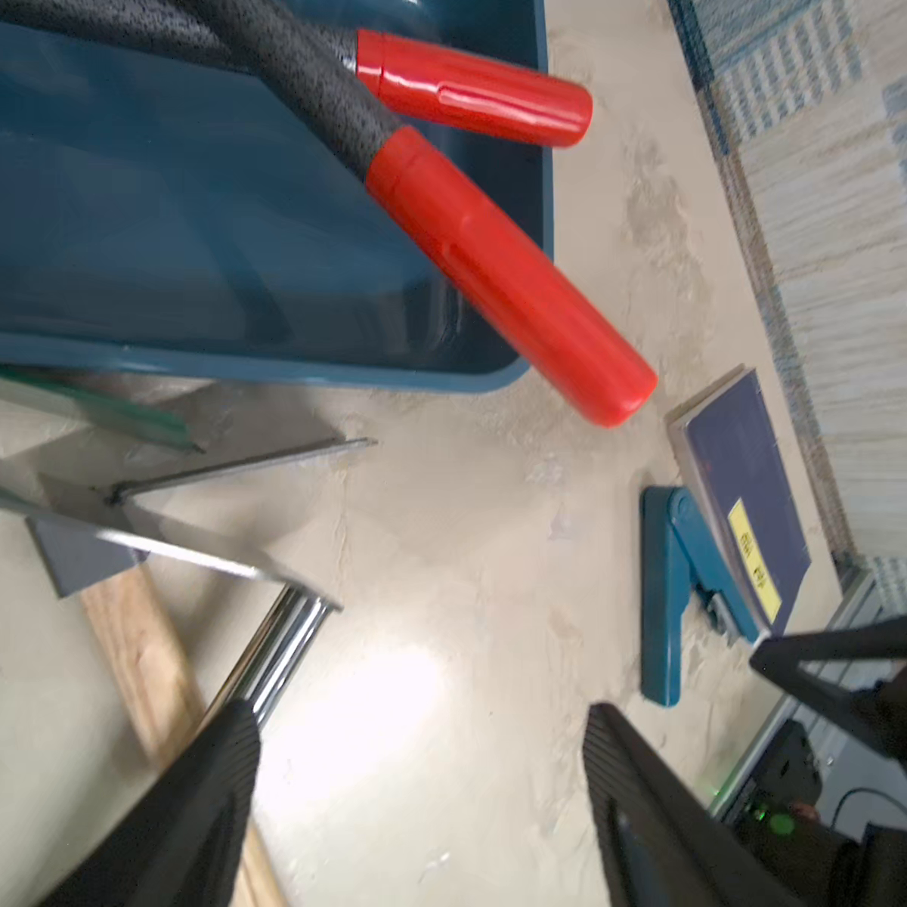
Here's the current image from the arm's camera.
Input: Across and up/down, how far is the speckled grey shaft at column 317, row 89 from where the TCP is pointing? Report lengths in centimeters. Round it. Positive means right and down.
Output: [-4, -11]
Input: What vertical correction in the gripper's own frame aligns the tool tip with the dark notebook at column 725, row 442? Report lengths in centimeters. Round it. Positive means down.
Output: 10
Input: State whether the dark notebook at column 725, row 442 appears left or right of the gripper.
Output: right
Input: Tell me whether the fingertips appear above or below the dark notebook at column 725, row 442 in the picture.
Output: below
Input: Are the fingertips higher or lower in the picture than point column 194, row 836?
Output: higher
